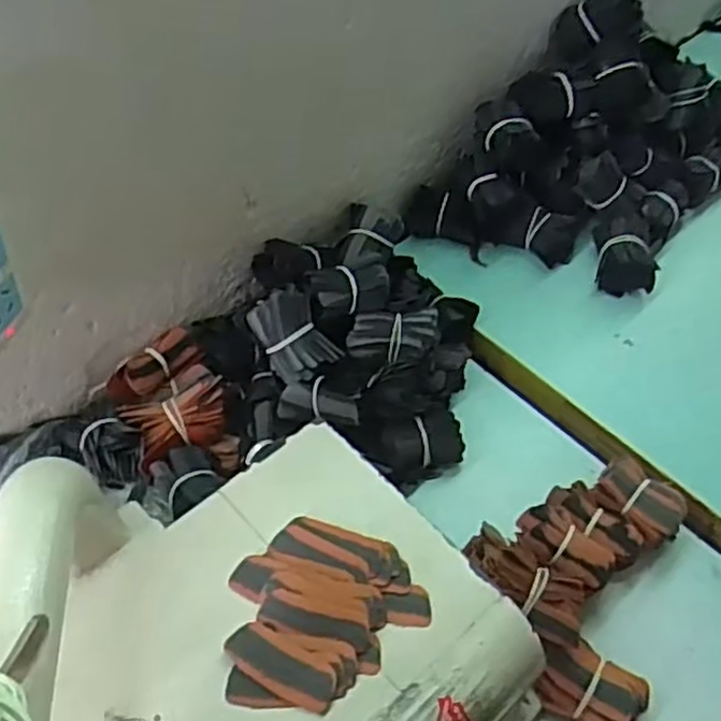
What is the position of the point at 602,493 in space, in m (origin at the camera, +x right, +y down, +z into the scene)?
(0.200, 0.110, 0.638)

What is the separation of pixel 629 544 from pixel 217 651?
342 mm

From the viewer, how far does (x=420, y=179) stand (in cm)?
82.2

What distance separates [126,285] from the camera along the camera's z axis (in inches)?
24.17

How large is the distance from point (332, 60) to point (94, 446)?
14.21 inches

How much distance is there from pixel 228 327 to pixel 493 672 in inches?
15.17

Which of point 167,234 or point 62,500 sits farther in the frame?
point 167,234

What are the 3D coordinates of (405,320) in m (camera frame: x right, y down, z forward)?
(0.040, -0.035, 0.683)

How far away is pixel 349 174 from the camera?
2.393 ft

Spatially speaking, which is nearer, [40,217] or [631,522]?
[40,217]

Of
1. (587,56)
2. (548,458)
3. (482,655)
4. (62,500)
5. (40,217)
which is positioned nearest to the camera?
(62,500)

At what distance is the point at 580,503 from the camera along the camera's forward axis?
2.080ft

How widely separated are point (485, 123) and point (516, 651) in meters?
0.52

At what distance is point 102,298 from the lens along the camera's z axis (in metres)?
0.60

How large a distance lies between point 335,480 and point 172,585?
0.12 metres

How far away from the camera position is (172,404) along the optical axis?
0.63 meters

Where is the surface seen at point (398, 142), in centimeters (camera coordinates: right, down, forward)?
(3.7, -21.2, 75.0)

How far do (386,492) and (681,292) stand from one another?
44.1cm

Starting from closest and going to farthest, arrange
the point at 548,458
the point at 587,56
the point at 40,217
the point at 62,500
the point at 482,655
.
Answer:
the point at 62,500
the point at 482,655
the point at 40,217
the point at 548,458
the point at 587,56

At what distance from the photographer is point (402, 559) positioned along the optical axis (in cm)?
49.0

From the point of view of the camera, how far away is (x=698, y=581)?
0.62m

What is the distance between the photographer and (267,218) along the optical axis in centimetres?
68.3
